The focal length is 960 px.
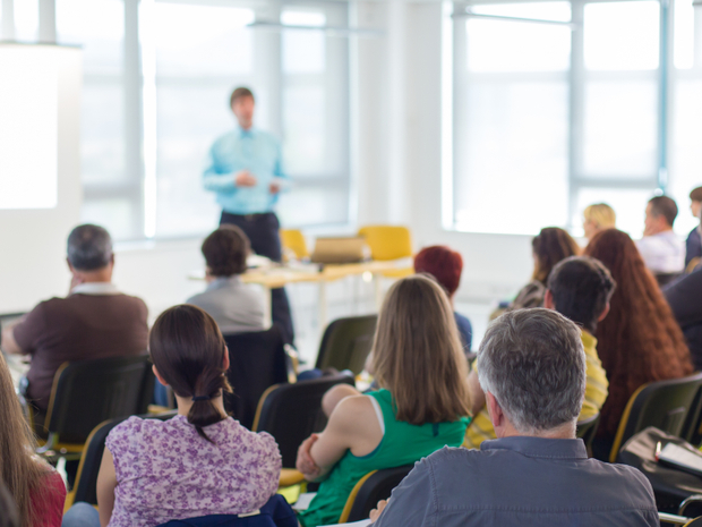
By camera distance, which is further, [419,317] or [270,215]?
[270,215]

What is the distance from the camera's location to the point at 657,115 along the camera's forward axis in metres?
8.57

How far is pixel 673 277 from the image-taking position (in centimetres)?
529

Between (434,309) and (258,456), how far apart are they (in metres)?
0.63

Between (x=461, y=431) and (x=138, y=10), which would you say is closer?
(x=461, y=431)

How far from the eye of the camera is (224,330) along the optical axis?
12.8 ft

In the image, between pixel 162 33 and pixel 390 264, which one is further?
pixel 162 33

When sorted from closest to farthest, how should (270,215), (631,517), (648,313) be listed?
(631,517), (648,313), (270,215)

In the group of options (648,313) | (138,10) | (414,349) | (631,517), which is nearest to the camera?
(631,517)

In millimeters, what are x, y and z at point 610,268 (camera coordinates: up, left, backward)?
(-16, -938, -3454)

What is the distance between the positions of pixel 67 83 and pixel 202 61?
2.02 m

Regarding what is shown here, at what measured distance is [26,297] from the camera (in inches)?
252

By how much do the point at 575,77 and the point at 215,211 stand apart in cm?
357

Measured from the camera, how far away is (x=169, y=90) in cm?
809

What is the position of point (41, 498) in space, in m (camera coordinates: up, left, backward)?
(-0.45, 0.59, -1.83)

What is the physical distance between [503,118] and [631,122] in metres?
1.30

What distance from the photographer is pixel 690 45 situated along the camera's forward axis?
839 centimetres

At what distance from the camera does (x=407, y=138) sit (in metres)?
9.91

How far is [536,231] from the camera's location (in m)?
9.35

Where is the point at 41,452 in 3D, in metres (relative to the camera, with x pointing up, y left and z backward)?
(-0.67, 1.10, -3.41)

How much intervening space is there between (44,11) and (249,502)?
19.7ft

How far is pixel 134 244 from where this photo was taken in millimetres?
8037

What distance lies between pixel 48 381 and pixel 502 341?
2.38 meters
